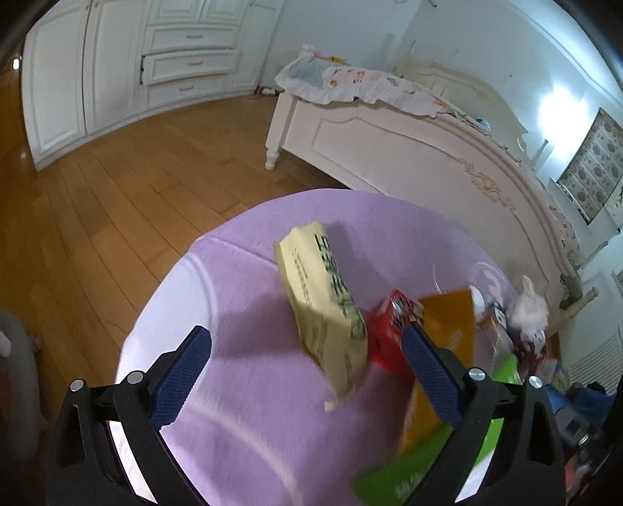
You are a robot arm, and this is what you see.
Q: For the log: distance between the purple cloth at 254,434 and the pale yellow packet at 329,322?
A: 3.3 inches.
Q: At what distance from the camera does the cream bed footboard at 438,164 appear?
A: 30.9 inches.
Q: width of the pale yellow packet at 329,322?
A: 1.6 inches.
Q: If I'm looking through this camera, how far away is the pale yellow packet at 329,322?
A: 5.5 inches.
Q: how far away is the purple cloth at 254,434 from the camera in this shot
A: 4.3 inches.
